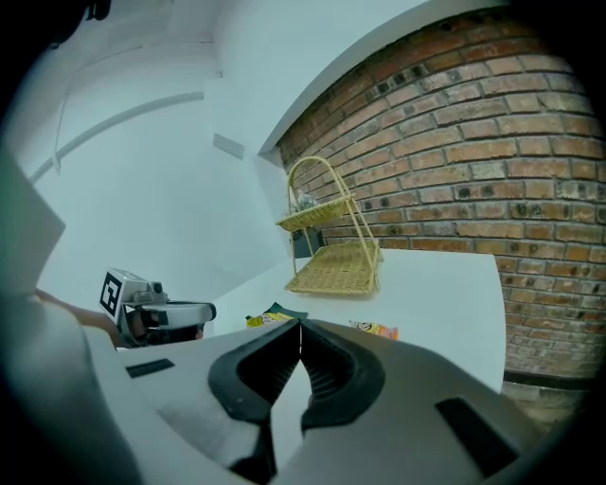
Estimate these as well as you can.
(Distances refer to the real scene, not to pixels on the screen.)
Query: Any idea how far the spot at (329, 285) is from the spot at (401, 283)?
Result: 18.2 centimetres.
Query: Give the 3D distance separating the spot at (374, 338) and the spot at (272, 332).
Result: 6.6 centimetres.
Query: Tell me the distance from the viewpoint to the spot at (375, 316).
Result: 24.9 centimetres.
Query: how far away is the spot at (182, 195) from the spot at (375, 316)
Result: 105.1 centimetres.
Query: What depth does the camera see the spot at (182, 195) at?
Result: 66.9 centimetres.
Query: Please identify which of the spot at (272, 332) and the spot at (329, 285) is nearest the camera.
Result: The spot at (272, 332).
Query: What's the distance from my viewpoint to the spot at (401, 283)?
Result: 29.9 centimetres.
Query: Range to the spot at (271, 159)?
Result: 85.1 centimetres.
